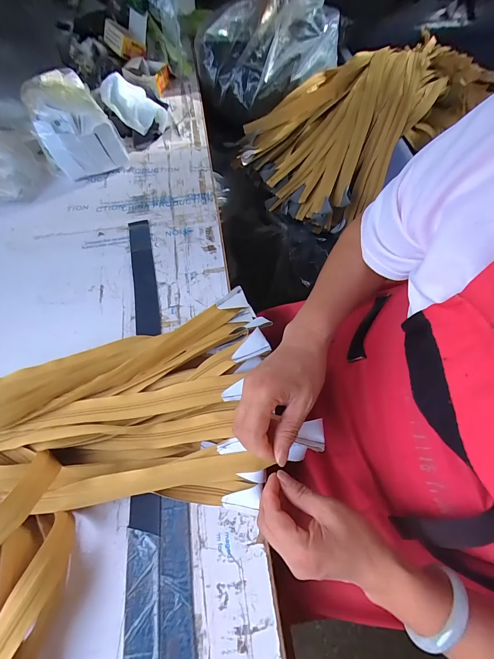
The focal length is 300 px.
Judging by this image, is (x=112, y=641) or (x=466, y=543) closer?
(x=466, y=543)

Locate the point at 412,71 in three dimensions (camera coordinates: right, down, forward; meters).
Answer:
(0.384, -0.596, 0.688)

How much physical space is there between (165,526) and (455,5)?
165.3 cm

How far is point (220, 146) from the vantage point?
33.44 inches

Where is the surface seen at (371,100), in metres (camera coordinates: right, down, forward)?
(0.290, -0.532, 0.690)

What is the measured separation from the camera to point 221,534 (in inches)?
13.99

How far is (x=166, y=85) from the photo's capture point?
28.66 inches

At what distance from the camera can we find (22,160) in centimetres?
56.3

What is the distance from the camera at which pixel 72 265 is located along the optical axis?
0.529 m

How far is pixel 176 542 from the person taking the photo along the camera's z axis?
35.2 centimetres

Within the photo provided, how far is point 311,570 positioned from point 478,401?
197mm

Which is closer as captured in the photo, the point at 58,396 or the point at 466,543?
the point at 466,543

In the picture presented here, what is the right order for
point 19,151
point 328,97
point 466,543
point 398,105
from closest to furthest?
point 466,543 → point 19,151 → point 398,105 → point 328,97

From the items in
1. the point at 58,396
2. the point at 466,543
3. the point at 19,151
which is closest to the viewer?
the point at 466,543

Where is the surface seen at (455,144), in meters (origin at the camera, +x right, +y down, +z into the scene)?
(0.167, -0.149, 0.238)

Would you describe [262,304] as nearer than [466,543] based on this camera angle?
No

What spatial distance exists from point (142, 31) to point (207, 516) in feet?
3.644

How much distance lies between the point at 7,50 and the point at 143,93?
1.093 ft

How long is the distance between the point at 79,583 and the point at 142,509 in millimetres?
94

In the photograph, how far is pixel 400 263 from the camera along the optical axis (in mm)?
323

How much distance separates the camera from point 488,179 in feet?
0.697

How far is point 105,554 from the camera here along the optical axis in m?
0.349

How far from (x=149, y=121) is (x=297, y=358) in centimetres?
62.5
